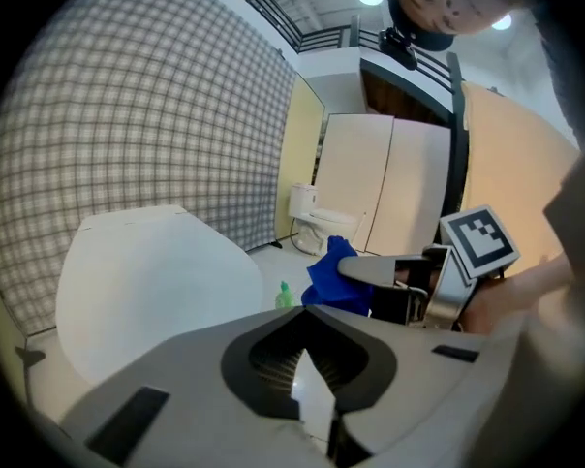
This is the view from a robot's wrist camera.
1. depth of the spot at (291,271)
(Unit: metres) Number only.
1.102
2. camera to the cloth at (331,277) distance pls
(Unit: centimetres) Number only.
17.6
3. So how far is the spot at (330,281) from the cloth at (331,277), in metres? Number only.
0.005
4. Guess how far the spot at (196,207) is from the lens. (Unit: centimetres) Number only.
73.3
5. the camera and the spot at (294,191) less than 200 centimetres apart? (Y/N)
Y.
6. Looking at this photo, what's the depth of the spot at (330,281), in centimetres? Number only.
17.3
